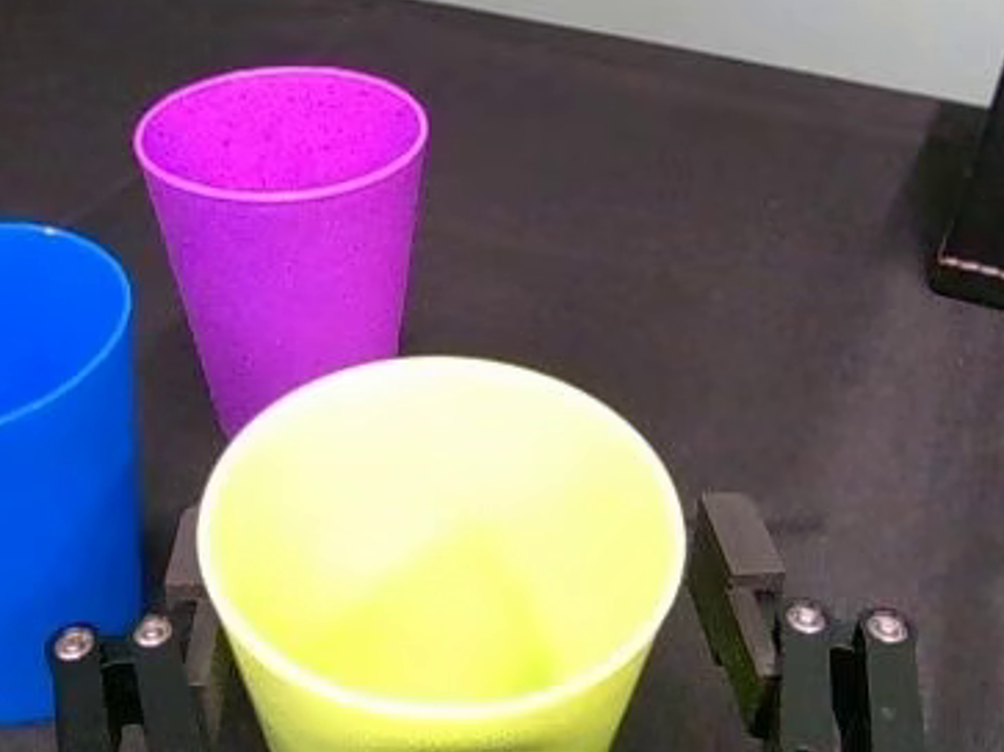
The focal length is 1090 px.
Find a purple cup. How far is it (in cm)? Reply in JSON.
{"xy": [286, 170], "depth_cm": 27.7}
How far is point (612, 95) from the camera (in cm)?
44.2
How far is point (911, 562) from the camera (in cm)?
24.1
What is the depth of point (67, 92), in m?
0.451
